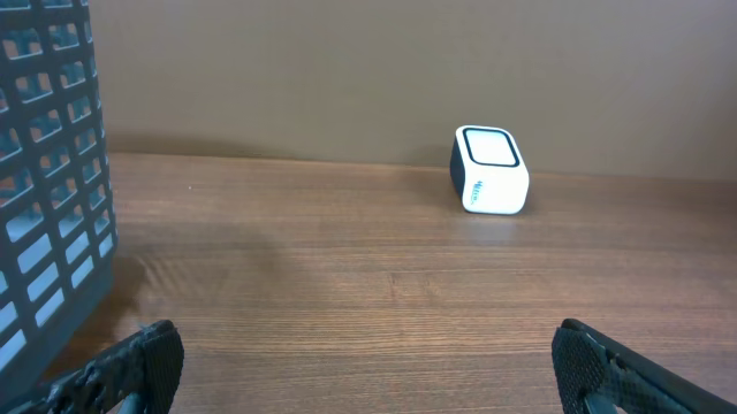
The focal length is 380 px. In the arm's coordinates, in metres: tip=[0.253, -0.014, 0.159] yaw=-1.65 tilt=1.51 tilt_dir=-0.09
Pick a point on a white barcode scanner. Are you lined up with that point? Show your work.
White barcode scanner: pixel (489, 176)
Where the gripper would land if lowered straight down: below the image
Error right in the image ~ 0.170 m
Error up in the image ~ 0.385 m
Image right, in the arm's axes = (cos(yaw), sin(yaw)) = (cos(-1.65), sin(-1.65)) = (-0.079, -0.997)
Image up, in the arm's axes = (-sin(yaw), cos(yaw)) = (0.997, -0.079)
Move = error right * image right + error up * image up = 0.170 * (-0.079, -0.997) + 0.385 * (0.997, -0.079) = (0.370, -0.200) m
Target = tip + move = (0.253, -0.014) + (0.370, -0.200) = (0.623, -0.214) m
Distance to move = sqrt(0.370**2 + (-0.200)**2) = 0.421 m
Lined up (within 0.02 m)? 0.421 >= 0.02, so no
